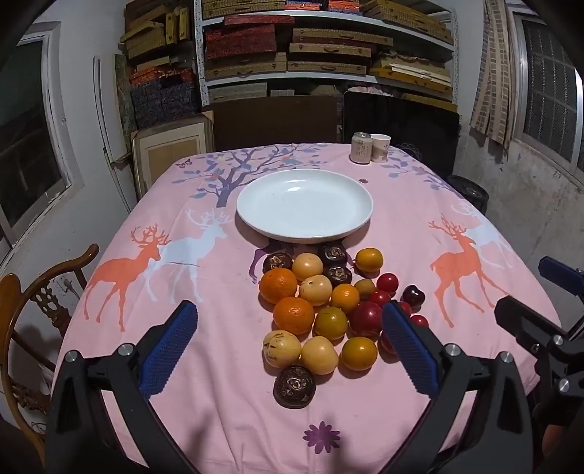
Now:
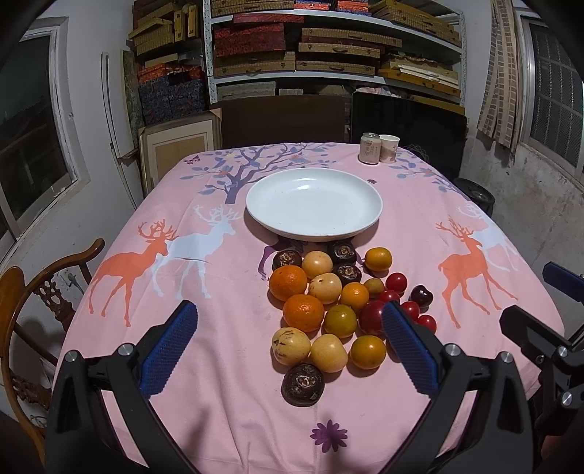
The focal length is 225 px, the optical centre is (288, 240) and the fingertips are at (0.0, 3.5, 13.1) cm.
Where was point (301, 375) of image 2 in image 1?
[292, 378]
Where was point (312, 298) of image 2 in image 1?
[302, 301]
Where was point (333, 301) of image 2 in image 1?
[324, 303]
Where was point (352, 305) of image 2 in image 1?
[342, 307]
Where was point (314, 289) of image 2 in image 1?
[304, 291]
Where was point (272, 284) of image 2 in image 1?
[262, 287]
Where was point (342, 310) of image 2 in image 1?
[332, 312]
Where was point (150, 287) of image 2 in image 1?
[144, 292]
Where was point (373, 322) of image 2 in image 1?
[364, 323]
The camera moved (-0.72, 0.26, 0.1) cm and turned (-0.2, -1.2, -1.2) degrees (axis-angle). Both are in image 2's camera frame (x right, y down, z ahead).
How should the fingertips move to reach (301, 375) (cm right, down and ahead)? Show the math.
Same point in image 1: (292, 378)
Lens distortion: too large to triangulate
Estimated depth ~ 18.4 cm
Right of the camera ~ 1.2 cm
Down from the camera ~ 12.8 cm
From the fingertips = (right, down, depth) - fingertips = (1.2, 12.8, 18.4) - (0.0, 3.5, 13.1) = (1.2, 9.3, 5.3) cm
Between the fingers? no
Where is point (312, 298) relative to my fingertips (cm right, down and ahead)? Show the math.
Same point in image 1: (302, 301)
Lens distortion: small
Corrected for the turn = (302, 301) rotated by (0.2, 1.2, 1.2) degrees = (305, 301)
Parallax in x = 305 - 312 = -7 px, too small to triangulate
Estimated depth ~ 24.4 cm
Right of the camera ~ 2.6 cm
Down from the camera ~ 6.5 cm
From the fingertips = (right, down, depth) - fingertips = (2.6, 6.5, 24.4) - (0.0, 3.5, 13.1) = (2.6, 3.0, 11.3) cm
Between the fingers? no
